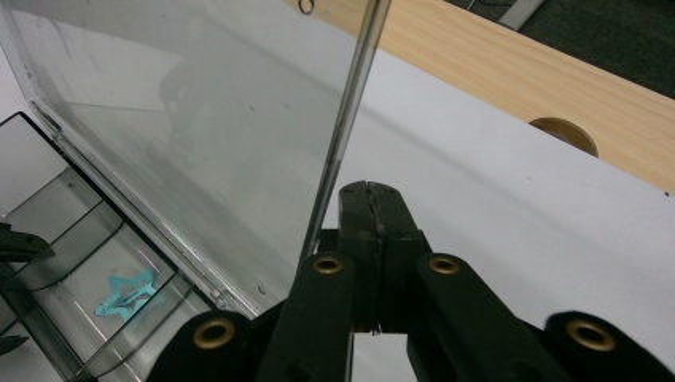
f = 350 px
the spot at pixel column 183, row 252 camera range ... 144 millimeters
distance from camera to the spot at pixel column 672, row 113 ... 239 millimeters
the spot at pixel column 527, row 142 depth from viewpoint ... 206 millimeters
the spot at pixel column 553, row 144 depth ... 204 millimeters
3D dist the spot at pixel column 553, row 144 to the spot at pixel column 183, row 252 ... 209 millimeters
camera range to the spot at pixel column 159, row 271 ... 181 millimeters
